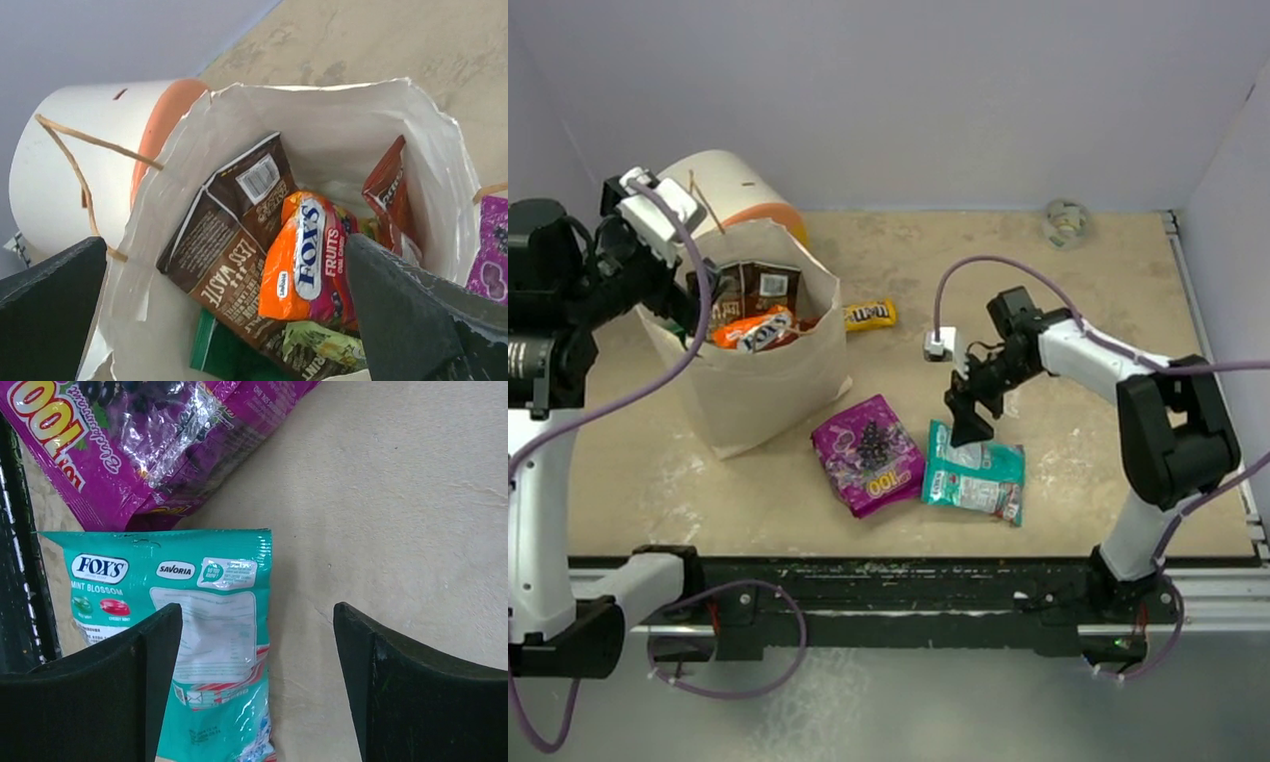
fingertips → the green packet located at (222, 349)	0.260m.
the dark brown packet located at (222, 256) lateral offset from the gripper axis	Left by 0.013m.
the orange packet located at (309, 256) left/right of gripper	Right.
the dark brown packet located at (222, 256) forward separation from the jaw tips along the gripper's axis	0.108m.
